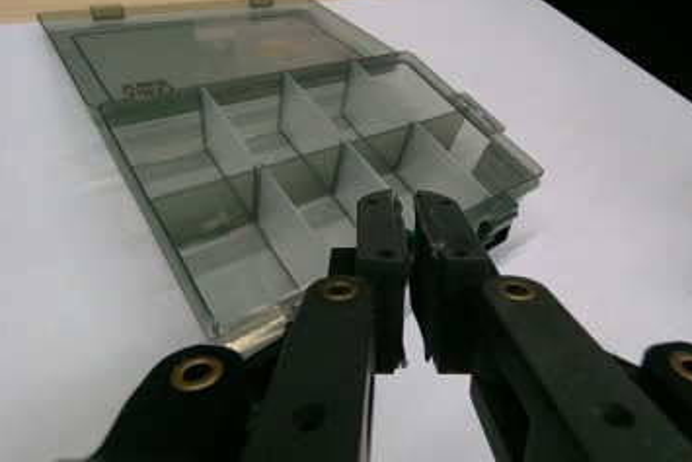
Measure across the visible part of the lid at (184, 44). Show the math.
Physical size ≈ 20.3 cm
Endpoints: (63, 60), (351, 24)
Size in pixels = √((351 − 63)² + (60 − 24)²) = 290 px
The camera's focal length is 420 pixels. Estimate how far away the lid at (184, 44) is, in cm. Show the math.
Depth = focal length × physical size / size in pixels = 420 × 20.3 / 290 = 29.4 cm
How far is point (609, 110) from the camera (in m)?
0.406
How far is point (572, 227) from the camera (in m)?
0.284
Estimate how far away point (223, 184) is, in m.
0.185
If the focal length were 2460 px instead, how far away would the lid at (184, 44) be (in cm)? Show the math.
Depth = focal length × physical size / size in pixels = 2460 × 20.3 / 290 = 172.2 cm
